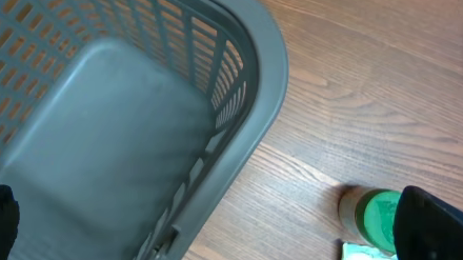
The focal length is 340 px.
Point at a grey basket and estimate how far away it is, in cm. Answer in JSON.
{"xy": [69, 68], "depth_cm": 50.4}
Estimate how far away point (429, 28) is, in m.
0.502
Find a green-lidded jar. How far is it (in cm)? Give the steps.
Position in the image: (367, 206)
Edge pixels: (365, 242), (370, 188)
Size in pixels = sqrt((370 - 365)**2 + (242 - 188)**2) = 54 px
Actual size ~ 5.9 cm
Distance = focal length * actual size / size in pixels = 340 * 5.9 / 54 = 37.1 cm
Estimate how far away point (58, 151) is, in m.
0.483
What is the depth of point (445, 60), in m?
0.490
